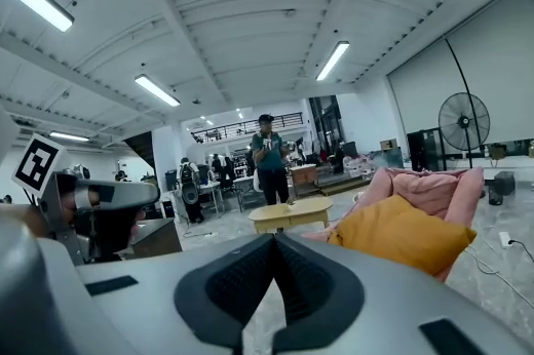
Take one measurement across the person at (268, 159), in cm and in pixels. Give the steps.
Actual size ≈ 44.9 cm
Endpoints: (254, 162), (284, 156)
Size in the image = √((284 − 254)² + (162 − 156)²) = 31 px
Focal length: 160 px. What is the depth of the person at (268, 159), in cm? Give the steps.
Distance from the camera = focal length × actual size ÷ size in the image = 160 × 44.9 ÷ 31 = 231.7 cm
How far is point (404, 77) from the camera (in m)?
2.70
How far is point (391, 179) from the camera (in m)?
0.80
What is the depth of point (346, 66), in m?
3.22
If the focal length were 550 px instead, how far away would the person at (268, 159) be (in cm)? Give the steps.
Distance from the camera = focal length × actual size ÷ size in the image = 550 × 44.9 ÷ 31 = 796.6 cm
